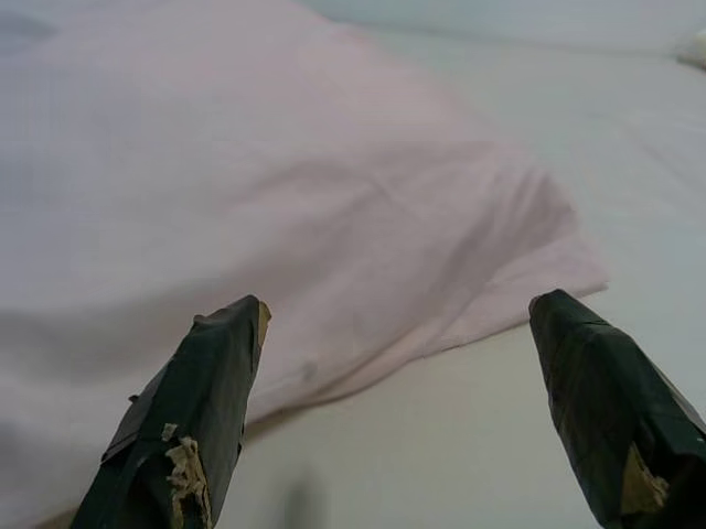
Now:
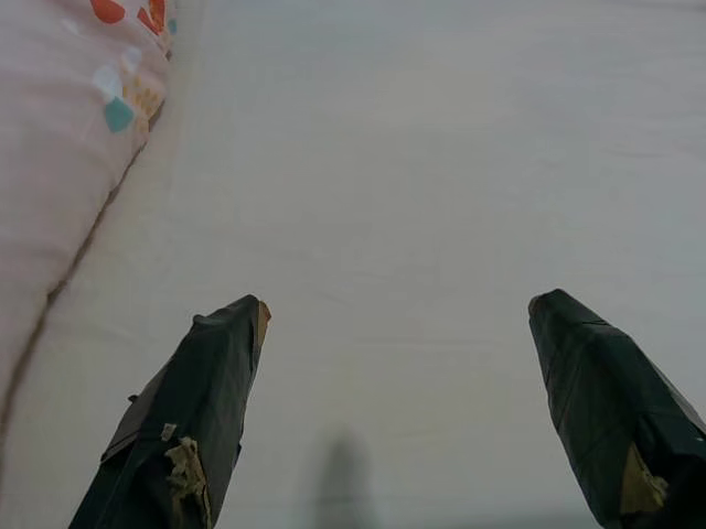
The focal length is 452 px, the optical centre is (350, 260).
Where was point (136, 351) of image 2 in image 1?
hidden
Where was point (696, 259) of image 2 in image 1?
[666, 302]
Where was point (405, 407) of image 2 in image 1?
[403, 449]
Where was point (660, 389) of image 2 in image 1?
on the gripper
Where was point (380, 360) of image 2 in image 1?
[378, 405]
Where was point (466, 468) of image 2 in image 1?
[460, 507]
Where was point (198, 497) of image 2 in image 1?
on the gripper
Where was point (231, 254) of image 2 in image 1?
hidden
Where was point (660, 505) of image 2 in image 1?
on the gripper
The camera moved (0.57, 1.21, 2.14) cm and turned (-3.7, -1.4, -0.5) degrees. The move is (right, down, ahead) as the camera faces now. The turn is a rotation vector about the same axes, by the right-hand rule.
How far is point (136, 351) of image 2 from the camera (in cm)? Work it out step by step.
Match in image 1: hidden, so can't triangulate
Depth by eye ≈ 20.9 cm
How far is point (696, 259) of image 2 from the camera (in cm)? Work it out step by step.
Match in image 1: (666, 302)
Lens distortion: small
Without the rotation = (666, 302) rotated by (3.7, 1.4, 0.5) degrees = (681, 276)
Parallax in y = 276 − 259 = 17 px
Pixels from centre = 276 − 260 = 16 px
Depth = (focal length × move down − pixels from centre × move ahead) / parallax = (452 × 1.21 − 16 × 2.14) / 17 = (546.92 − 34.24) / 17 = 512.68 / 17 = 30.2 cm
